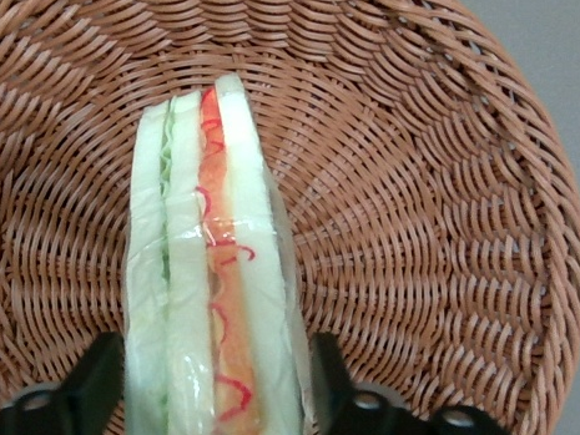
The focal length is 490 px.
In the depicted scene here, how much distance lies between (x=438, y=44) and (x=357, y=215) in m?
0.083

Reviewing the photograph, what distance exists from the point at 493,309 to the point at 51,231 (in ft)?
0.682

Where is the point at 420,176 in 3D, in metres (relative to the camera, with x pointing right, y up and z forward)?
(0.062, 0.020, 0.234)

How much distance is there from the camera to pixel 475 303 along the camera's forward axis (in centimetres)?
22.9

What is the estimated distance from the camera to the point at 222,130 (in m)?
0.176

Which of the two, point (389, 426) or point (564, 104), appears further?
point (564, 104)

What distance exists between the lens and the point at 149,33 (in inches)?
8.08

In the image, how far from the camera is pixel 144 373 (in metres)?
0.136

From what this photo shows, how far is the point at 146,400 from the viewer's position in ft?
0.437

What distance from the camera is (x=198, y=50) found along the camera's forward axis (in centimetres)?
21.8

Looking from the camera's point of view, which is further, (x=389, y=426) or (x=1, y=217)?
(x=1, y=217)

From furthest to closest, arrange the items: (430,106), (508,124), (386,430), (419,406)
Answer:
(419,406) > (430,106) > (508,124) > (386,430)

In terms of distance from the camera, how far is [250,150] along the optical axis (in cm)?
17.2

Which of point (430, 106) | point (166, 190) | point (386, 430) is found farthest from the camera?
point (430, 106)

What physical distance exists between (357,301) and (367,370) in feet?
0.119

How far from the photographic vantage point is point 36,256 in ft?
0.748

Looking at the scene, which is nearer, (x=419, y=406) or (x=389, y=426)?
(x=389, y=426)

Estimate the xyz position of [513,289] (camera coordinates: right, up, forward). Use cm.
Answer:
(9.5, -3.1, 21.4)

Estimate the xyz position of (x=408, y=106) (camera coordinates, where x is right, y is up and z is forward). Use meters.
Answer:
(0.053, 0.050, 0.218)

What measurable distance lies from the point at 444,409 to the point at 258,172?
9.2 cm

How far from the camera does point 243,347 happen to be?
5.39 inches

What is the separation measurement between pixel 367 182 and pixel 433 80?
0.179ft

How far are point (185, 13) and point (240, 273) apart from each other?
11.9 centimetres
